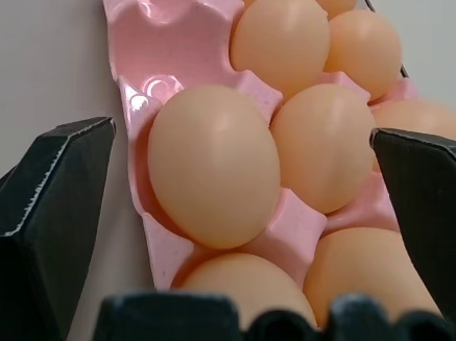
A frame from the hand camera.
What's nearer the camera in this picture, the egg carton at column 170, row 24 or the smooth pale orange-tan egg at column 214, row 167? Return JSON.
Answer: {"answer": "smooth pale orange-tan egg"}
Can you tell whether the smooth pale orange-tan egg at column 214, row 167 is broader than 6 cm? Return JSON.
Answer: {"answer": false}
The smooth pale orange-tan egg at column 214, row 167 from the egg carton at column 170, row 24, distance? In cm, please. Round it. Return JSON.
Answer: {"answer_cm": 7}
